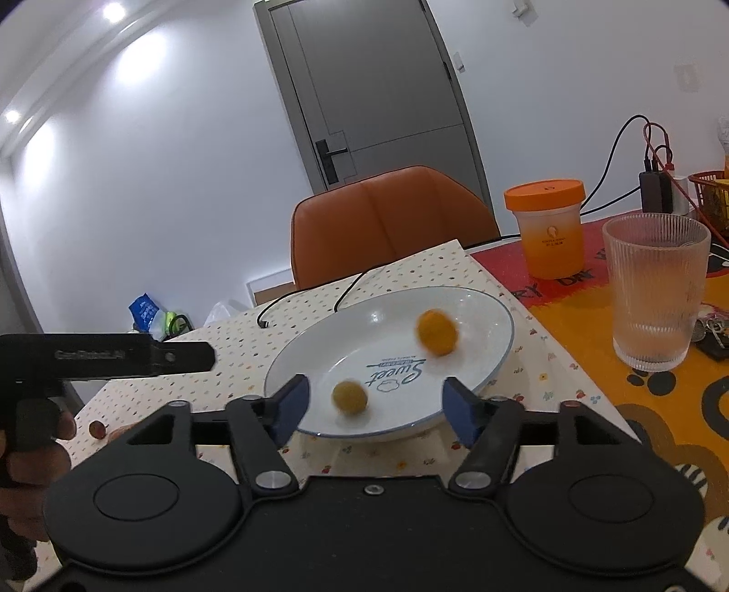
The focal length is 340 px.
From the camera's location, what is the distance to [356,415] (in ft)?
0.807

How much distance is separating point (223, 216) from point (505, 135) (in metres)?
1.468

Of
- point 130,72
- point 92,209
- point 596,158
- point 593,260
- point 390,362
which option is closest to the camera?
point 390,362

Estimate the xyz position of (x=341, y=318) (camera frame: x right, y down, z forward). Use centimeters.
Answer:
(-3.5, 1.8, 35.6)

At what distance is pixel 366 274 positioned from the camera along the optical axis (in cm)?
59.1

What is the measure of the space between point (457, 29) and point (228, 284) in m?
1.815

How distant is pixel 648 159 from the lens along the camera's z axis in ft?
1.107

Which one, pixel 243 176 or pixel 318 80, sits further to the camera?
pixel 243 176

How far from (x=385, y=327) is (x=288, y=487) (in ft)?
0.965

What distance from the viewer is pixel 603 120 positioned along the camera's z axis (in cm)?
64.3

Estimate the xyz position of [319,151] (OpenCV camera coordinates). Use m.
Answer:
(-0.280, -0.762, 1.602)

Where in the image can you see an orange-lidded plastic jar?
(547, 228)

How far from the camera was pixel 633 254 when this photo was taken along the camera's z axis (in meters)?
0.163

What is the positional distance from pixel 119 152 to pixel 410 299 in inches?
84.47

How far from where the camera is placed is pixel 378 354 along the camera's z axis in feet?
1.061

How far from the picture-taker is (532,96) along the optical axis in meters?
0.920

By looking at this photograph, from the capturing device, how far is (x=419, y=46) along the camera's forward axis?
4.621 feet

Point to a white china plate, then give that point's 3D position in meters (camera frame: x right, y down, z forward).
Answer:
(479, 310), at (0.092, 0.008, 0.291)

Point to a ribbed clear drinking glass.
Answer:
(656,292)

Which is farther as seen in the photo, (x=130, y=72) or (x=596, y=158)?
(x=130, y=72)
